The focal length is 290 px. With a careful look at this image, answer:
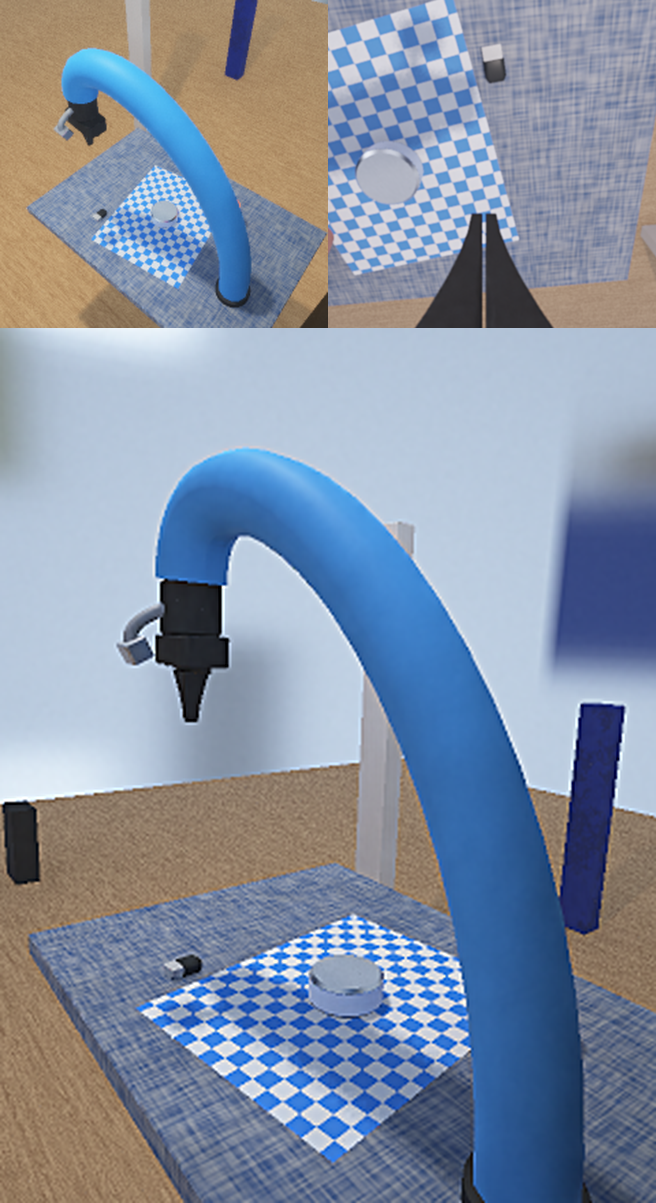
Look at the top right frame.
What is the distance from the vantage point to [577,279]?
0.523 meters

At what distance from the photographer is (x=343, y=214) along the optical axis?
0.445 metres

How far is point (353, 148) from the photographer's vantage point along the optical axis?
39.8cm

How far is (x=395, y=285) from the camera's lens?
0.516 metres

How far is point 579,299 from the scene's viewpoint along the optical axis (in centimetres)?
179.5

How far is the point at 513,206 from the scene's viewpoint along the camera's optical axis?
44.9cm

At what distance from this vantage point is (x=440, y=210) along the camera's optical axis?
1.470ft

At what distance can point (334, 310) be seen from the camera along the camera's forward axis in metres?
1.776

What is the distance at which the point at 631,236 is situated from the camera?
1.583ft

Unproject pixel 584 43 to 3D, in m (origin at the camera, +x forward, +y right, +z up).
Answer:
(0.349, 0.110, 0.143)
